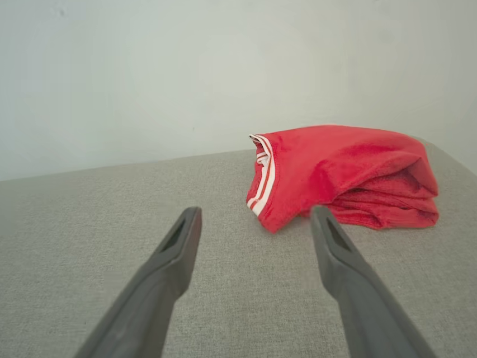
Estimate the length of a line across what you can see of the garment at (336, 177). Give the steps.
Actual size ≈ 19.1 cm
Opposite edges: (253, 180), (432, 174)
Size in the image = √((432 - 253)² + (180 - 174)²) = 179 px
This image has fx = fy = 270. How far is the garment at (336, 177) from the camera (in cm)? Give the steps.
Depth = focal length × actual size / size in the image = 270 × 19.1 / 179 = 28.8 cm
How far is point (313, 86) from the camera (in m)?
0.556
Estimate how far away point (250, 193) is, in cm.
30.8
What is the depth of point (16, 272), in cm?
26.4
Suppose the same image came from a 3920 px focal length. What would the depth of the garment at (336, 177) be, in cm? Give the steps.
Depth = focal length × actual size / size in the image = 3920 × 19.1 / 179 = 418.3 cm
